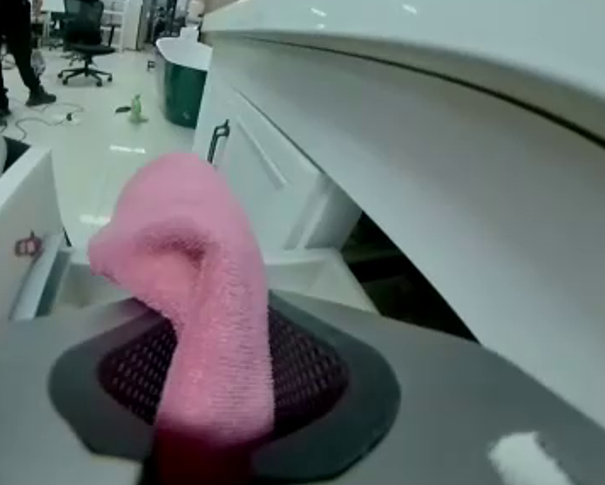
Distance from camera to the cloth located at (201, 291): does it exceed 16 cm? No
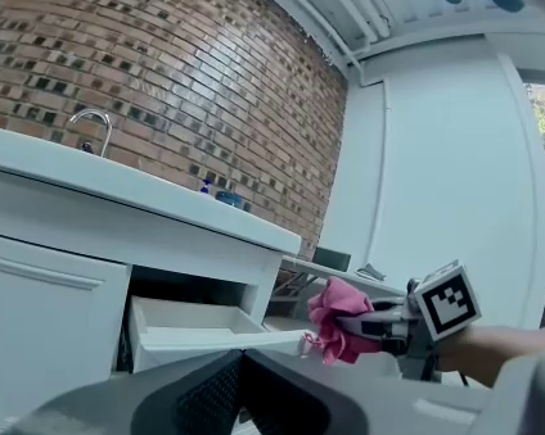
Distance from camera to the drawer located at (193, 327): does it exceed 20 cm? Yes
